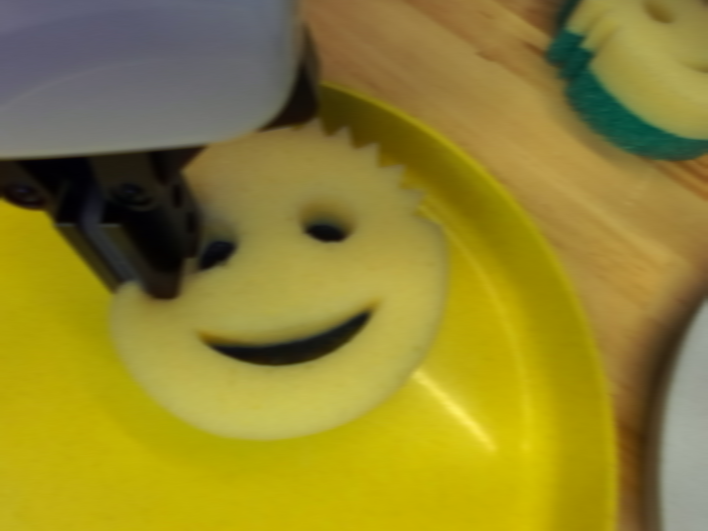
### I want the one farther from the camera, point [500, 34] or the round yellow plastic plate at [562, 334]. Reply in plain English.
Seen from the camera, of point [500, 34] and the round yellow plastic plate at [562, 334] the further one is point [500, 34].

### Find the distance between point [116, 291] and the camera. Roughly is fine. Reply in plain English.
The estimated depth of point [116, 291] from the camera is 6 in.

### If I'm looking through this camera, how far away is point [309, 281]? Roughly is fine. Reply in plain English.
In camera coordinates, point [309, 281] has a depth of 6 in.

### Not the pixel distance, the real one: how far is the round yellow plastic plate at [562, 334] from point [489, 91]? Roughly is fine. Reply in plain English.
In the real scene, the round yellow plastic plate at [562, 334] and point [489, 91] are separated by 5 in, point to point.

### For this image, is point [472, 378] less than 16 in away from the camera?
yes

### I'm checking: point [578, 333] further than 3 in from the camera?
yes

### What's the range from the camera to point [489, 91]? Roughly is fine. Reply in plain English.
The distance between the lens and point [489, 91] is 10 in.

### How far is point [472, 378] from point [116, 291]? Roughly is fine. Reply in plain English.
The straight-line distance between point [472, 378] and point [116, 291] is 5 in.

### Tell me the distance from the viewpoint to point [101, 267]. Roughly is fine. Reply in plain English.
The distance from the camera to point [101, 267] is 5 in.

